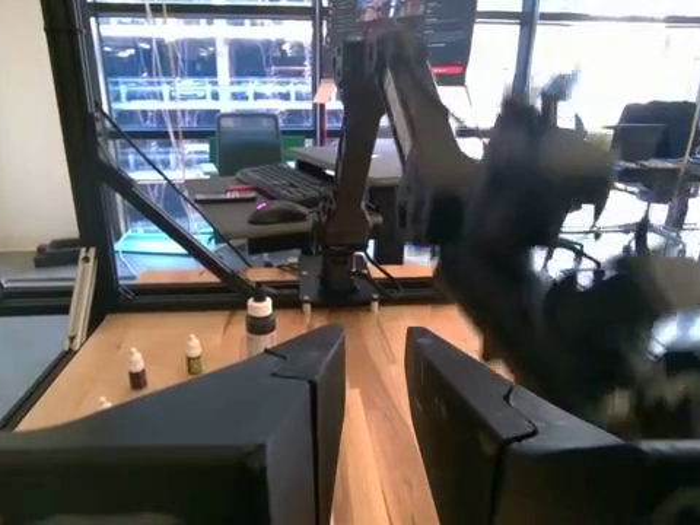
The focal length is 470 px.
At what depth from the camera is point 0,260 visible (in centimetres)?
322.3

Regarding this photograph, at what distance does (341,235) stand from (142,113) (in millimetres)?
3292

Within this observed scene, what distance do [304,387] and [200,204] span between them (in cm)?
109.9

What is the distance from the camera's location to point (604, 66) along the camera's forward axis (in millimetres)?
3482

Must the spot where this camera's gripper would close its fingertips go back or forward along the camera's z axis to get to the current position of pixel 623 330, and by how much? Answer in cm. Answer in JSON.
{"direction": "forward", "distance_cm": 12.6}

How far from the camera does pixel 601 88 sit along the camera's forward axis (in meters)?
3.499

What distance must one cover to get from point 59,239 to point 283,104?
189.2cm

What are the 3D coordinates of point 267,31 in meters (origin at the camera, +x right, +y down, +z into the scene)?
(-0.584, -1.636, 3.343)

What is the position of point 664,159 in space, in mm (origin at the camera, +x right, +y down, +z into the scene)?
(1701, -557, 2604)

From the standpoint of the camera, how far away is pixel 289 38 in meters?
3.370

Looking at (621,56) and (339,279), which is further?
(621,56)

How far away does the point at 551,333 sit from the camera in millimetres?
253

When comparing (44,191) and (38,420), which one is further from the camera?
(44,191)

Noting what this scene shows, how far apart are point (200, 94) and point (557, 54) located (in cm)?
262.0

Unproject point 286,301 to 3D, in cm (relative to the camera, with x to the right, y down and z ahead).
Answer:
(-10.1, 6.1, 75.3)

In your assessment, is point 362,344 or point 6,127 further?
point 6,127

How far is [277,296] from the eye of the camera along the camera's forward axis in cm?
75.1

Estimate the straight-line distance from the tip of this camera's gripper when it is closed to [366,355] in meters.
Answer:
0.524

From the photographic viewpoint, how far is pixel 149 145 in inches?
138.31

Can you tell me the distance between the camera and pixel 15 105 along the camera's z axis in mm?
3005

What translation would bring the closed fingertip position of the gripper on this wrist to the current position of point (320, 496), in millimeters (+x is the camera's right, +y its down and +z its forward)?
(-12, 15, -40)

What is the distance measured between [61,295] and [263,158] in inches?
98.11

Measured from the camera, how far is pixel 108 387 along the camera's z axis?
53.8 cm

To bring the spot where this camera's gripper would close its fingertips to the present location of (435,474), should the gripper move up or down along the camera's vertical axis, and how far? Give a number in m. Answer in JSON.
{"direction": "down", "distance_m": 0.019}

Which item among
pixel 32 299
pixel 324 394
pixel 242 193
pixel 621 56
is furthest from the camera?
pixel 621 56

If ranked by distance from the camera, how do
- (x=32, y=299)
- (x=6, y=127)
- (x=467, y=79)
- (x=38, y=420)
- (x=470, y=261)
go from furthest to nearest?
(x=6, y=127) → (x=467, y=79) → (x=32, y=299) → (x=38, y=420) → (x=470, y=261)

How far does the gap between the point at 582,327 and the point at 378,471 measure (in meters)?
0.263
